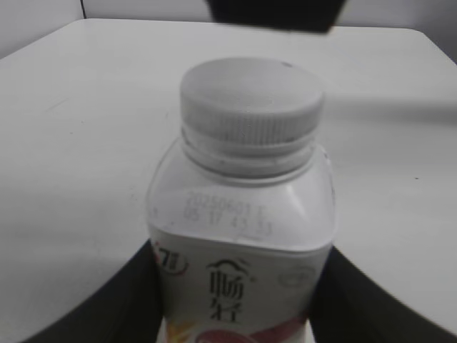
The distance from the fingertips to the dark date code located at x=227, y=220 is 38 mm.
